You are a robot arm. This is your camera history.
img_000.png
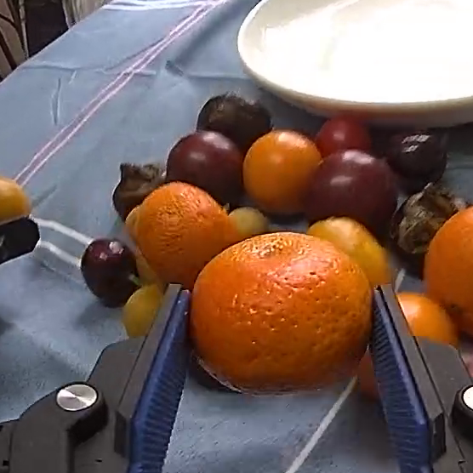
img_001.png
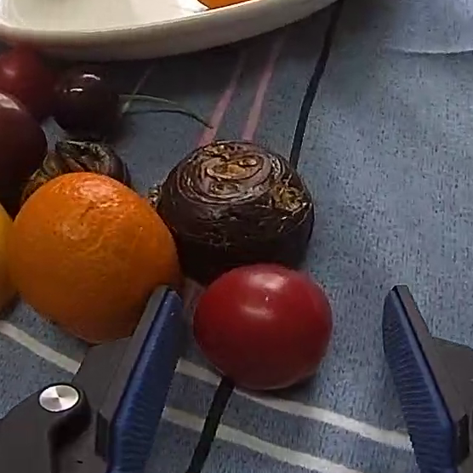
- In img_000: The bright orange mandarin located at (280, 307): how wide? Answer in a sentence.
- From the image, the width of the bright orange mandarin located at (280, 307) is estimated at 1.5 inches.
